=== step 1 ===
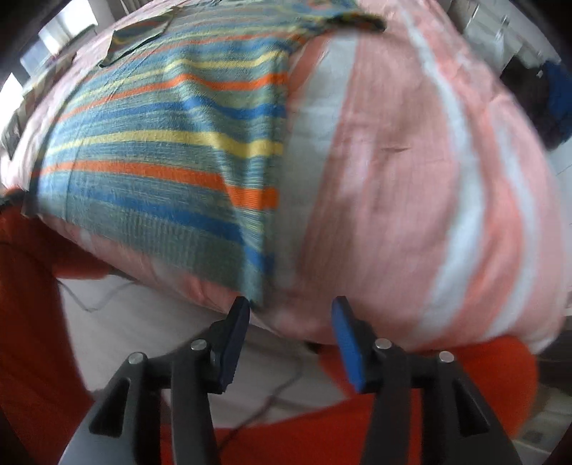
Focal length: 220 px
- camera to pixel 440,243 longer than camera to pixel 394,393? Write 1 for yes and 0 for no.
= 1
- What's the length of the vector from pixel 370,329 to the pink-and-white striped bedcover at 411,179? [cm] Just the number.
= 8.1
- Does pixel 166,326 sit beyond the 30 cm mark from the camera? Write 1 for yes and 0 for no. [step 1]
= 1
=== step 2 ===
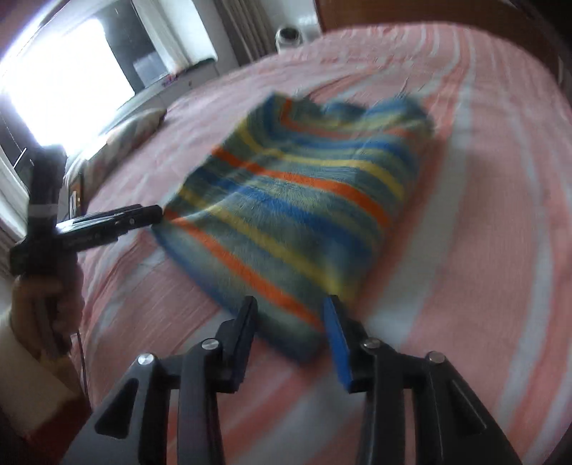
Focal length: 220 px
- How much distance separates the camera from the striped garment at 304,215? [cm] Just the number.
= 12.8
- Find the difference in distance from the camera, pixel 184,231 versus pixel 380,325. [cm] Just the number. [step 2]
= 5.6
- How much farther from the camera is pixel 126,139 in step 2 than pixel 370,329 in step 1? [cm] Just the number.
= 35.1
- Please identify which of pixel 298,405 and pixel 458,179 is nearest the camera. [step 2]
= pixel 298,405
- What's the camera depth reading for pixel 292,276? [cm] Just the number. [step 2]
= 12.0
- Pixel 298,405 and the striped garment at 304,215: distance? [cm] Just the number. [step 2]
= 10.8
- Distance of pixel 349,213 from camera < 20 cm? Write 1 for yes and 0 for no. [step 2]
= 1
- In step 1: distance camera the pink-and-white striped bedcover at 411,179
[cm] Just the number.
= 10.4
